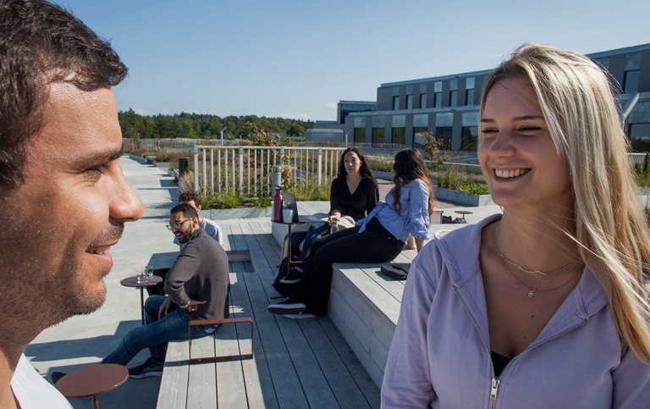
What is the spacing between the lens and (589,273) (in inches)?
58.9

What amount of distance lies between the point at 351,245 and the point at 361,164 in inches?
82.6

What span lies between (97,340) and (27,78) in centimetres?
498

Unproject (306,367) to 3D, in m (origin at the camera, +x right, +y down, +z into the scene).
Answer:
(-0.14, 1.26, 3.49)

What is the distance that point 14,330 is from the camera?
0.68m

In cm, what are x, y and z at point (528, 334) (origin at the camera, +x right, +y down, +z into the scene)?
(68, 43, 151)

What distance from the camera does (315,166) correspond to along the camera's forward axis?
46.1 feet

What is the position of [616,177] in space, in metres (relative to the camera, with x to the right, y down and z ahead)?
(0.96, -0.09, 1.49)

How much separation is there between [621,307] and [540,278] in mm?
284

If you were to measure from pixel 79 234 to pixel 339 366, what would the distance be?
3.12 metres

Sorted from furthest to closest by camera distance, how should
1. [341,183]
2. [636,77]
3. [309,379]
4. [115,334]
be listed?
[636,77], [341,183], [115,334], [309,379]

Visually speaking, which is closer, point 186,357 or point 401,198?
point 186,357

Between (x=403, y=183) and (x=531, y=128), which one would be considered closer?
(x=531, y=128)

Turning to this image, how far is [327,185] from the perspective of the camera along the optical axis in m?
11.9

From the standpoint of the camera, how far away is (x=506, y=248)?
1.71 meters

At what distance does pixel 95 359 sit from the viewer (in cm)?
444

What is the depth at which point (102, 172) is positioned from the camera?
30.2 inches

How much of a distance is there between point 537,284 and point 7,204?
158 centimetres

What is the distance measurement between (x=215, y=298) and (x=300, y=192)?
7.61m

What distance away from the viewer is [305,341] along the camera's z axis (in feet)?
12.9

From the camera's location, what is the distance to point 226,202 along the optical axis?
1087 centimetres

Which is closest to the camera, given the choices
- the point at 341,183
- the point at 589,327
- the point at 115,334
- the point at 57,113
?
the point at 57,113

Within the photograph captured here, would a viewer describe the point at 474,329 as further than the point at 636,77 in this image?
No
